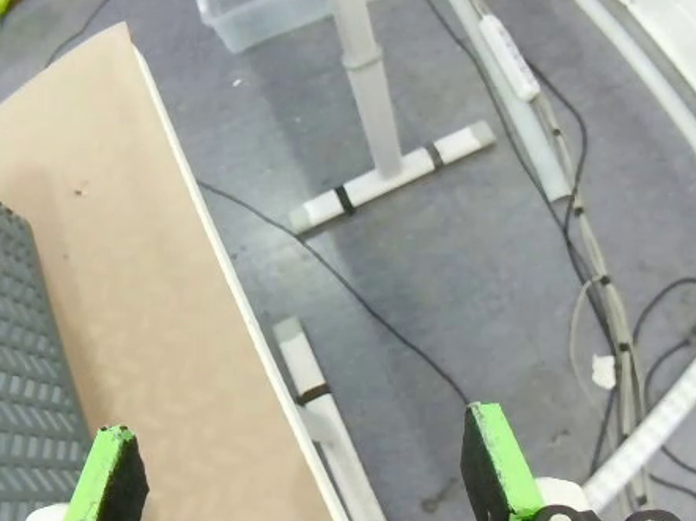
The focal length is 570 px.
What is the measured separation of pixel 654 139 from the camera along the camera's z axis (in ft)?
3.972

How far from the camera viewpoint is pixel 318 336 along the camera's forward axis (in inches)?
47.57

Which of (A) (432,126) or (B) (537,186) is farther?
(A) (432,126)

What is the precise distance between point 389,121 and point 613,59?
688mm

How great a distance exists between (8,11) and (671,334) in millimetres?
2469

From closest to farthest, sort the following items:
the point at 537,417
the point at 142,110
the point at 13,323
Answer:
the point at 13,323, the point at 142,110, the point at 537,417

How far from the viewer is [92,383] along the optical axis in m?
0.309

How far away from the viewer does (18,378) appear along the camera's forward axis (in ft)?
0.836

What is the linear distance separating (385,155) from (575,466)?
28.92 inches

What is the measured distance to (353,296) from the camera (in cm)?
122.2

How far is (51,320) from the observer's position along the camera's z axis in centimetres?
32.1

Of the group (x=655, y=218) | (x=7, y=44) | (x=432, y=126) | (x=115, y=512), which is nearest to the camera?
(x=115, y=512)

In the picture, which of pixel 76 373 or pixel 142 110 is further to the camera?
pixel 142 110

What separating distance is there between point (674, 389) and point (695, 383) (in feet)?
0.166

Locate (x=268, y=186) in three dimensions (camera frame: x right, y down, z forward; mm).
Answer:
(-187, -177, 1350)

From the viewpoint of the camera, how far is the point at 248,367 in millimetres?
295

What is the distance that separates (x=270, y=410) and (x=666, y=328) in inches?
41.86

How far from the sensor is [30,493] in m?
0.217

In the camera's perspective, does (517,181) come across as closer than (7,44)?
Yes

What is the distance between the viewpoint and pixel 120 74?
1.261ft

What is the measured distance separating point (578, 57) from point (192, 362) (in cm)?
134.3

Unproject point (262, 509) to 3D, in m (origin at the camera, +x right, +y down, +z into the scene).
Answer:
(-0.043, 0.125, 0.269)

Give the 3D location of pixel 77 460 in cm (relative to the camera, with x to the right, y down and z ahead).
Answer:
(-14.4, 10.6, 27.1)
